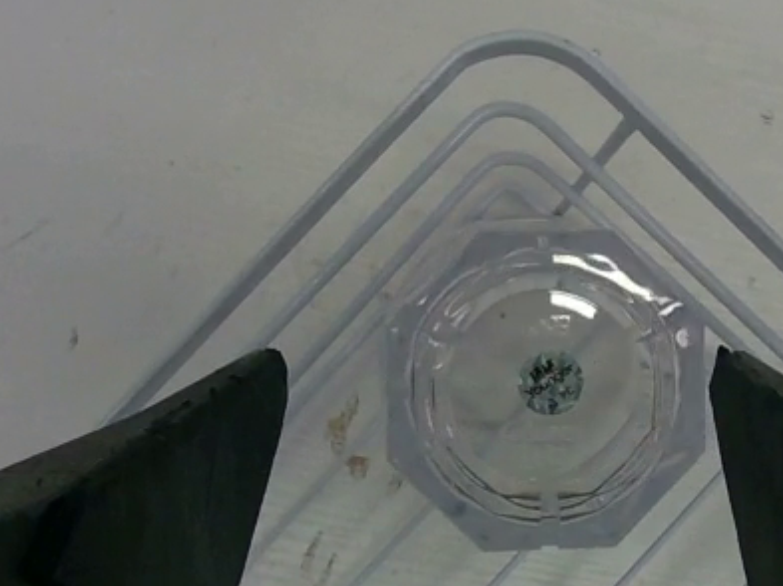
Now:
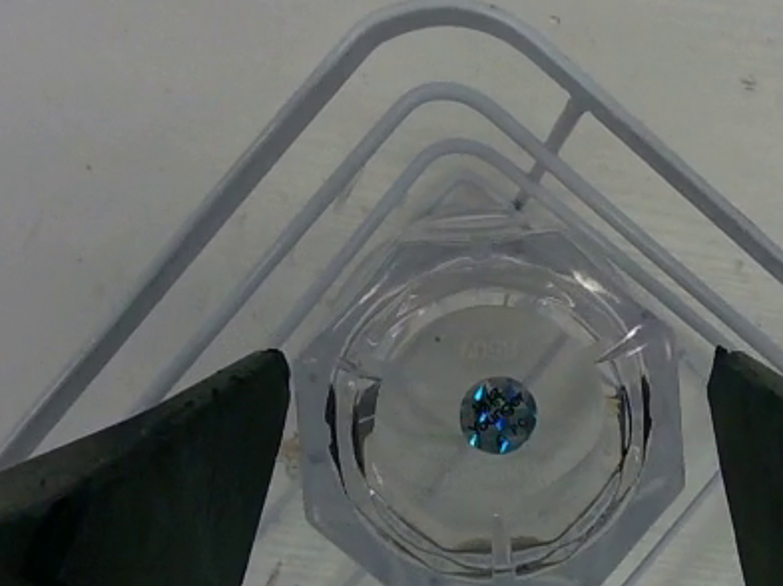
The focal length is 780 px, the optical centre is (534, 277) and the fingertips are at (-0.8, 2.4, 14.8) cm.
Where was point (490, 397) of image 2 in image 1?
[545, 366]
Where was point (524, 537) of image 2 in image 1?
[568, 487]
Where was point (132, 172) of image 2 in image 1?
[211, 170]
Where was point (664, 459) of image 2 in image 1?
[688, 432]
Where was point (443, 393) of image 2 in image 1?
[505, 361]
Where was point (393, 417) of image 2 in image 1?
[463, 379]
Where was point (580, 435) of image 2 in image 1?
[619, 404]
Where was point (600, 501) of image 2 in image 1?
[631, 463]
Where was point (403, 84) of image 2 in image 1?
[473, 102]
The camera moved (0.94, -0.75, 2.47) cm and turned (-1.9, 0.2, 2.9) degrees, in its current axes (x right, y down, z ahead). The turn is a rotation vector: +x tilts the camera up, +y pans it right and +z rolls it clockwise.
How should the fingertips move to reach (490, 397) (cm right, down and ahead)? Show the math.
In image 1: (545, 366)
Lens distortion: small
Corrected for the turn = (545, 366) rotated by (1.9, -0.2, -2.9) degrees = (546, 339)
Parallax in y = 339 - 397 = -58 px
Pixels from centre = 339 - 277 = 62 px
Depth = (focal length * move down - pixels from centre * move ahead) / parallax = (780 * (-0.75) - 62 * 2.47) / (-58) = (-585 - 153.14) / (-58) = -738.14 / (-58) = 12.7 cm
Right of the camera = (x - centre x) * depth / focal length = (490 - 534) * 12.7 / 780 = -0.7 cm
Down from the camera = (y - centre y) * depth / focal length = (397 - 277) * 12.7 / 780 = 2.0 cm
Offset = (right, down, depth) - fingertips = (-0.7, 2.0, 12.7) - (-0.8, 2.4, 14.8) = (0.1, -0.4, -2.1) cm
Would closing now pinch that exact spot? no
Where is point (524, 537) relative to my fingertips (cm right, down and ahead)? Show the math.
In image 1: (568, 487)
Lens distortion: small
Corrected for the turn = (568, 487) rotated by (1.9, -0.2, -2.9) degrees = (575, 458)
Parallax in y = 458 - 537 = -79 px
Pixels from centre = 458 - 277 = 181 px
Depth = (focal length * move down - pixels from centre * move ahead) / parallax = (780 * (-0.75) - 181 * 2.47) / (-79) = (-585 - 447.07) / (-79) = -1032.07 / (-79) = 13.1 cm
Right of the camera = (x - centre x) * depth / focal length = (524 - 534) * 13.1 / 780 = -0.2 cm
Down from the camera = (y - centre y) * depth / focal length = (537 - 277) * 13.1 / 780 = 4.4 cm
Offset = (right, down, depth) - fingertips = (-0.2, 4.4, 13.1) - (-0.8, 2.4, 14.8) = (0.6, 2.0, -1.7) cm
Would closing now pinch that exact spot? maybe
